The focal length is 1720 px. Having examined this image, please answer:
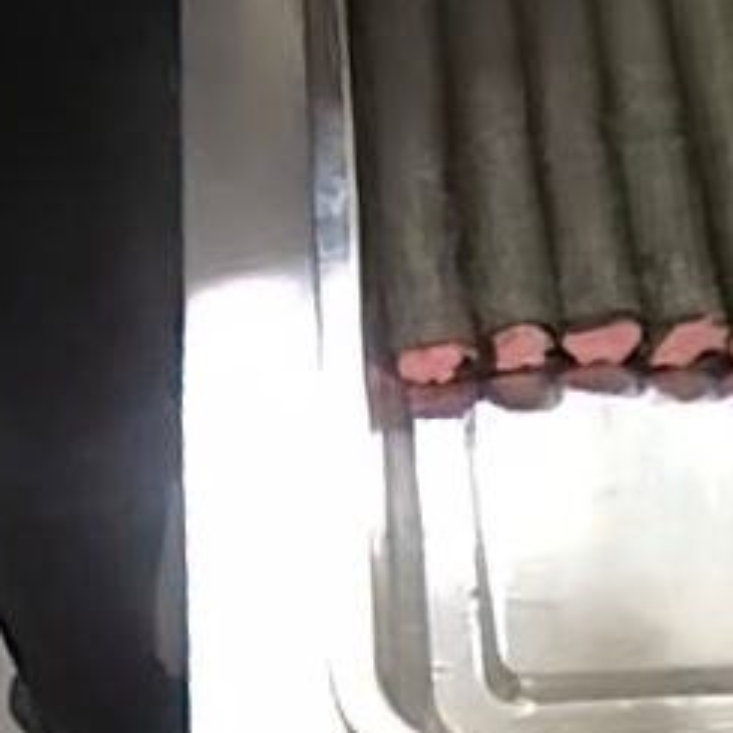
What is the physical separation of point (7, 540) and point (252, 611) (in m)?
0.408

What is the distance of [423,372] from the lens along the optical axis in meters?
0.591

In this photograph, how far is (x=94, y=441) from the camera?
38.81 inches

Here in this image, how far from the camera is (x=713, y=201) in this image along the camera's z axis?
1.982ft

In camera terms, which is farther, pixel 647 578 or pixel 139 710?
pixel 139 710

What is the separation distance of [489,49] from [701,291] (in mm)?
125

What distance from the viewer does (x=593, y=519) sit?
25.62 inches

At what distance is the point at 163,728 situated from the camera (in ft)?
4.051

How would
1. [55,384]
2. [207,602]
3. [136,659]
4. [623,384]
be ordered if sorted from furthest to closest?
[136,659], [55,384], [207,602], [623,384]

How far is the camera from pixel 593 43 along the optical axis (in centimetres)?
63.5

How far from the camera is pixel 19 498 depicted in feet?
3.414

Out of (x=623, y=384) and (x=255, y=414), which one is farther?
(x=255, y=414)

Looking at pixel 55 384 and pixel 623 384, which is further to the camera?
pixel 55 384

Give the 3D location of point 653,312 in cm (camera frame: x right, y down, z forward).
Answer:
(9.7, -1.8, 58.6)

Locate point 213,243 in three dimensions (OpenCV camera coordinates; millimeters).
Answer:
(-56, -44, 633)

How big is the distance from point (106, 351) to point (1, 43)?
0.231 meters

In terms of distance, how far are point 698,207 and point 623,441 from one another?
9.8 centimetres

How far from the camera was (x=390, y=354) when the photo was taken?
0.585 metres

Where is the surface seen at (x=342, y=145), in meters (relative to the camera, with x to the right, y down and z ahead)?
(-0.008, -0.076, 0.601)

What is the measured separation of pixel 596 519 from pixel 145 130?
26.9 centimetres

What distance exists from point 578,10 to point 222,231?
0.154 m

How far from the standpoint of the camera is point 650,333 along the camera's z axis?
1.913 feet

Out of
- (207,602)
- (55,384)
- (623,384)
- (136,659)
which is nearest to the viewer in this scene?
(623,384)
